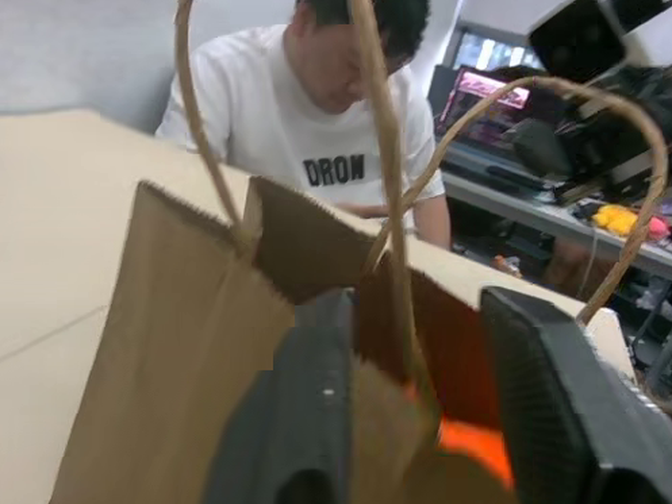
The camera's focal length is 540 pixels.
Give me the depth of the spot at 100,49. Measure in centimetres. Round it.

The camera is 82 centimetres from the spot at 100,49.

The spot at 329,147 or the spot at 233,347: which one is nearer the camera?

That's the spot at 233,347.

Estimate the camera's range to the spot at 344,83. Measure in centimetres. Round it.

Its depth is about 82 centimetres.

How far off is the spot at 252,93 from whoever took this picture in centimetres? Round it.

I'd estimate 84 centimetres.

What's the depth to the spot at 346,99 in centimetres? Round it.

I'd estimate 85 centimetres.

